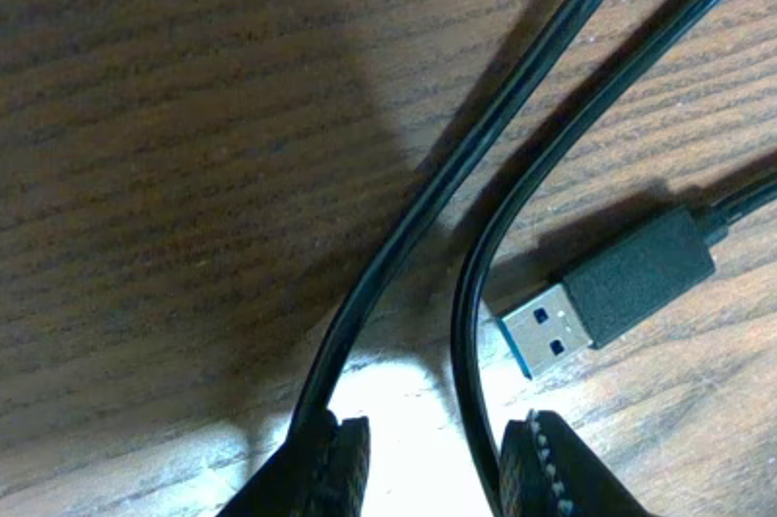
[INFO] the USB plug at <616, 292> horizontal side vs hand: right
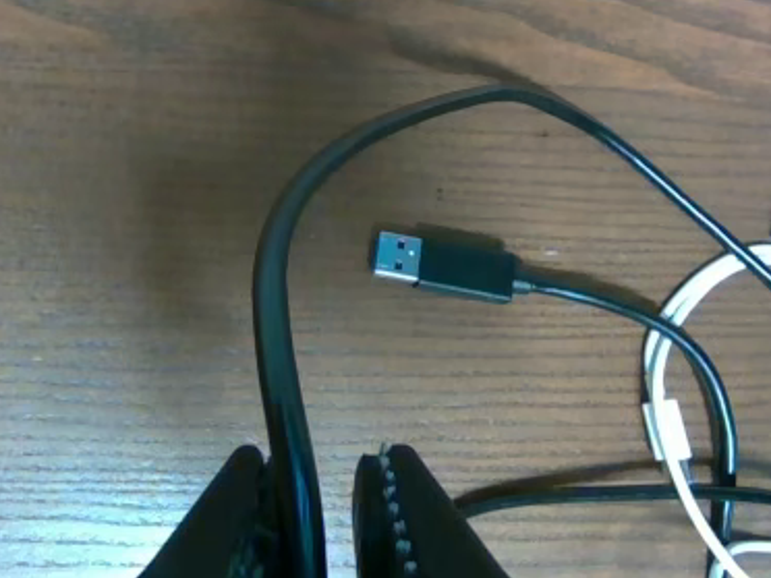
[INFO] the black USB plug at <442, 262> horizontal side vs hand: right
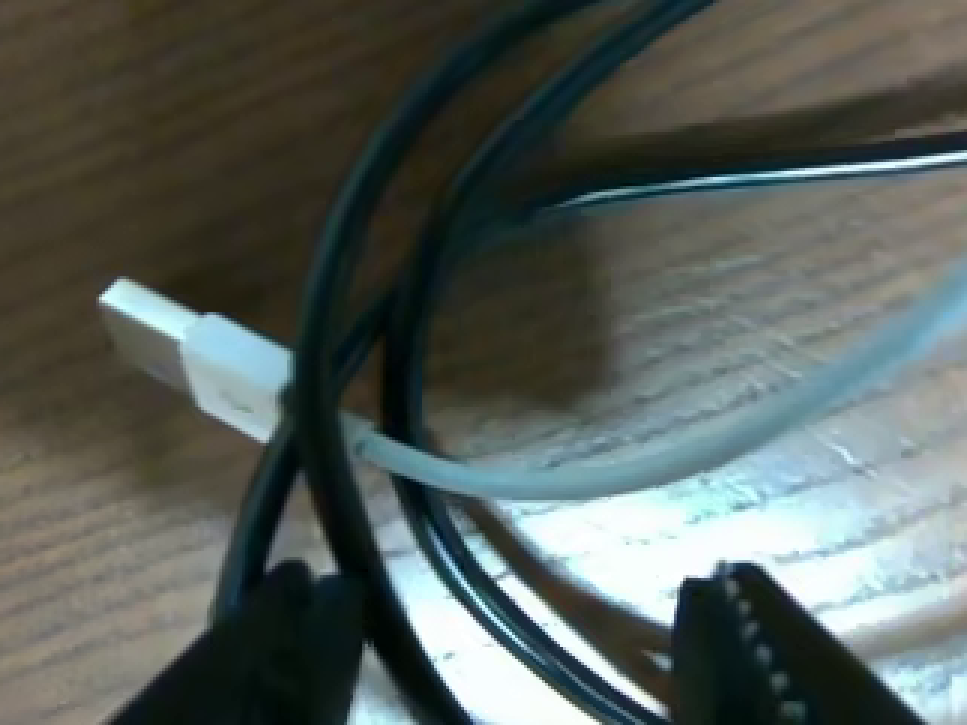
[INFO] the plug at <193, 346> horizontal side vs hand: left
